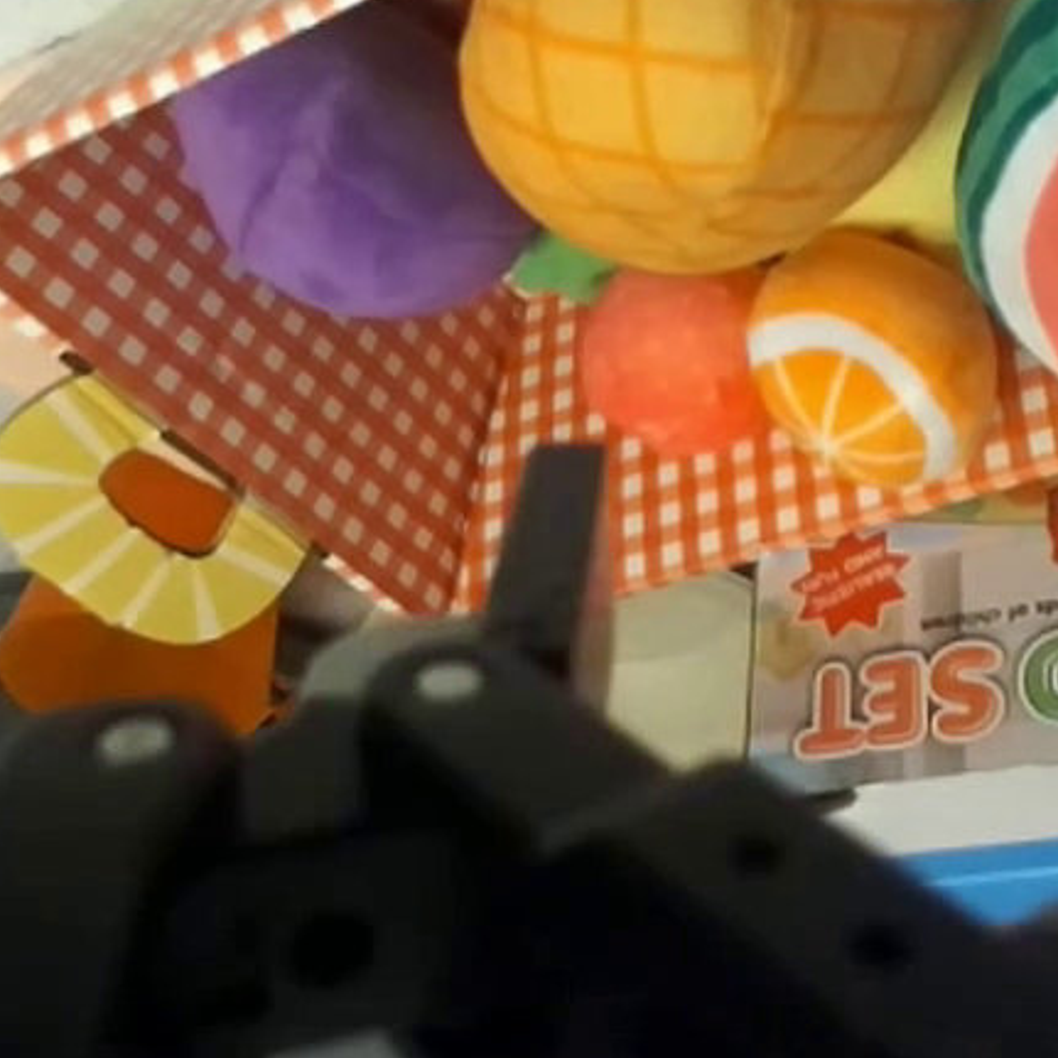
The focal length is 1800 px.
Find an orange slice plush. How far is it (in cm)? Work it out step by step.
Position in the image: (875, 347)
Endpoints: (762, 290), (988, 428)
Size in pixels = √((988 − 762)² + (428 − 290)²) = 265 px
True size ≈ 5.6 cm
Distance = focal length × true size ÷ size in pixels = 1800 × 5.6 ÷ 265 = 38.0 cm
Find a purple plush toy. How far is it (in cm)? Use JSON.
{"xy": [371, 224], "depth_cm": 37.2}
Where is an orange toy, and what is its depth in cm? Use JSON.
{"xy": [656, 347], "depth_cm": 40.3}
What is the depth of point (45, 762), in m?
0.106
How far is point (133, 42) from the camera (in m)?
0.353
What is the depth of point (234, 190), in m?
0.377
